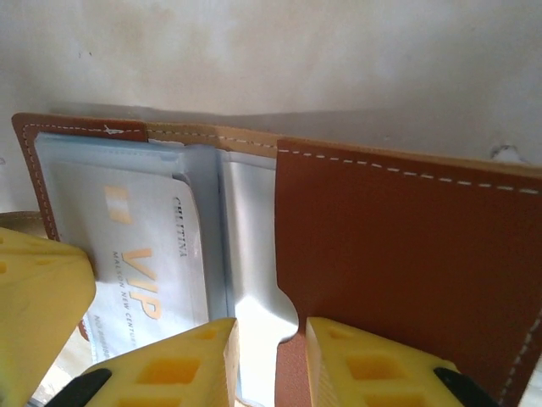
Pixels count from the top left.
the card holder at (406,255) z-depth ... 6.9 centimeters.
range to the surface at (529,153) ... 6.5 centimeters.
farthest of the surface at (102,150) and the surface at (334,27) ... The surface at (102,150).
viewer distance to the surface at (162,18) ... 8.6 centimeters.
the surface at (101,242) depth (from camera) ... 10.6 centimeters.
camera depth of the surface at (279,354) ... 10.1 centimeters.
